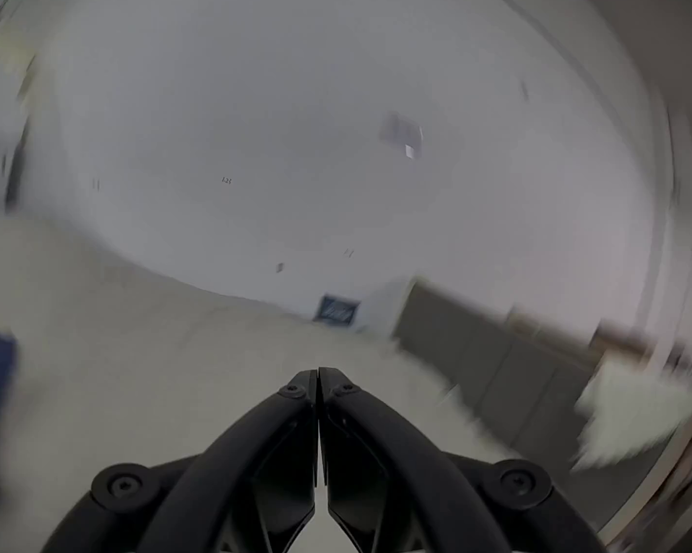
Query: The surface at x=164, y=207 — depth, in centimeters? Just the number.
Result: 99.3
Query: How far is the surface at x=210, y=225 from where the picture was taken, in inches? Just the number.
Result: 41.8
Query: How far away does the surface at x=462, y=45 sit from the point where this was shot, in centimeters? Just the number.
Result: 112.6
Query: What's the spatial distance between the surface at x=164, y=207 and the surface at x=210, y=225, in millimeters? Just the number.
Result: 235
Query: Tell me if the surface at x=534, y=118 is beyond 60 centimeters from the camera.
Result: yes
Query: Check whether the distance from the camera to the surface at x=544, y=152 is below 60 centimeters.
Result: no
